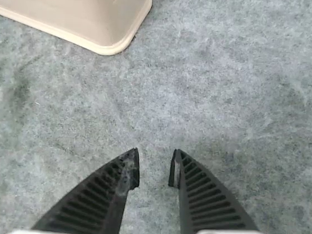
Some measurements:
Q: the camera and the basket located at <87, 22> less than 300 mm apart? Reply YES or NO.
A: YES.
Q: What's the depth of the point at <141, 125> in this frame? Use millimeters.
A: Its depth is about 175 mm.
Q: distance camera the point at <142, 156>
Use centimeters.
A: 16.6 cm.
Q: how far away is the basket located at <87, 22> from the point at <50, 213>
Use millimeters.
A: My estimate is 131 mm.
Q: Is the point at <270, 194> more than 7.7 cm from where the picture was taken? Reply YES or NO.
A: YES.
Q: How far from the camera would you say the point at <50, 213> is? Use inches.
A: It's roughly 3.3 in from the lens.
